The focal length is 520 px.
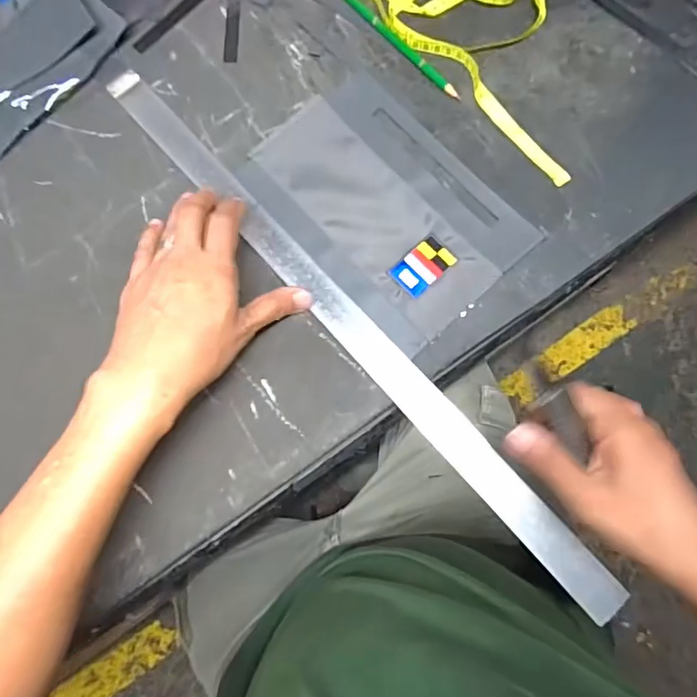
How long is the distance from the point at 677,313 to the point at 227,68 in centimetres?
128.8

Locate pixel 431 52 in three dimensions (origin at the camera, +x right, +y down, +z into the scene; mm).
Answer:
(76, -267, 458)

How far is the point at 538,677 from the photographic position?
27.0 cm

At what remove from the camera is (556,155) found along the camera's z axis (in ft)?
1.433

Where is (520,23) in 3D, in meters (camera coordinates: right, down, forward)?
(0.158, -0.298, 0.463)

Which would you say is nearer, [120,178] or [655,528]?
[655,528]

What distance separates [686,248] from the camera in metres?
1.348

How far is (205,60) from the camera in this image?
0.475 metres

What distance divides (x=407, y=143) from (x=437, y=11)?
0.140m

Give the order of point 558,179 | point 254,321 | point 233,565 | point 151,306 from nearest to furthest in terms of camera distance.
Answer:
point 151,306, point 254,321, point 558,179, point 233,565

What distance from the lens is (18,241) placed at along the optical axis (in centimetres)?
44.5

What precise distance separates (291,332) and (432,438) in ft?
0.446

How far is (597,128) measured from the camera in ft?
1.452

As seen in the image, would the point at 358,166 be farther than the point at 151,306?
Yes

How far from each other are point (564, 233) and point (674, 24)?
24.5 cm

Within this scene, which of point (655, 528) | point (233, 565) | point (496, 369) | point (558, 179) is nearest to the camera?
point (655, 528)

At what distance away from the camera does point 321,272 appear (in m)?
0.418

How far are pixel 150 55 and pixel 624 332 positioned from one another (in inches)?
48.27

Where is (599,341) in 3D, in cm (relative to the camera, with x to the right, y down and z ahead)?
(64.3, -1.8, 129.5)

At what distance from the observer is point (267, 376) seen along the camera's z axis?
1.318 ft

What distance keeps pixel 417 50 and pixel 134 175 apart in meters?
0.274

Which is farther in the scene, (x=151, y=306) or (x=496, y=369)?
(x=496, y=369)

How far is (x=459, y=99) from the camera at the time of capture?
44.9cm
